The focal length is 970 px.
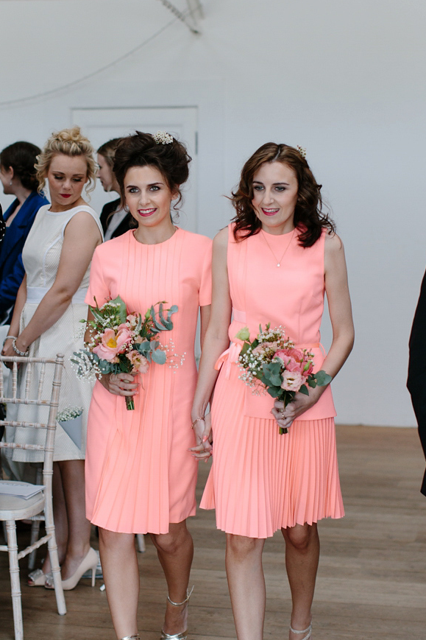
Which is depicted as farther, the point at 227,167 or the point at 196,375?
the point at 227,167

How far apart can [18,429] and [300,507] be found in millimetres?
1486

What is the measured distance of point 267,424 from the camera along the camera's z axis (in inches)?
119

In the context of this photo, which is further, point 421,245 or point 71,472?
point 421,245

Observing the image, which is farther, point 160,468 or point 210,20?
point 210,20

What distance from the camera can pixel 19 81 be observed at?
8240mm

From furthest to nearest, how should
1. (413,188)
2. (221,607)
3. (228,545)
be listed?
(413,188) > (221,607) > (228,545)

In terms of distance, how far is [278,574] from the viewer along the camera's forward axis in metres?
4.43

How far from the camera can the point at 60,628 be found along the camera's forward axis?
3.74 m

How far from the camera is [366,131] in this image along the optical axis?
7.78 metres

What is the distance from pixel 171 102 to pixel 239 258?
522cm

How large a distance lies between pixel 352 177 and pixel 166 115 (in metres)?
1.63

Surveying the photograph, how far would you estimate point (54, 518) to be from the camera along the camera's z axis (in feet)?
14.0

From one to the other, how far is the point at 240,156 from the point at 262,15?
3.79 ft

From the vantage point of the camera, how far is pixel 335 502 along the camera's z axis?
10.5 feet

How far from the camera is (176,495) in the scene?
10.4 feet

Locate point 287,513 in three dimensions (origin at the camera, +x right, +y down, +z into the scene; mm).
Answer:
(230, 603, 3082)

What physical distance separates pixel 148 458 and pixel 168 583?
0.62 meters

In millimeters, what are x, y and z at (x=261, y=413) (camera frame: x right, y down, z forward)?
(148, 287, 3020)

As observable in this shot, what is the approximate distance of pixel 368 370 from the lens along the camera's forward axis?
7.99 meters

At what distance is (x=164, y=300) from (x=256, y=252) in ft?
1.11

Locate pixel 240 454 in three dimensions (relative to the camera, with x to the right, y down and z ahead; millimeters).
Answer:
(84, 410, 2997)

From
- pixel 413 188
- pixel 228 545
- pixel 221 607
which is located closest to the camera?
pixel 228 545
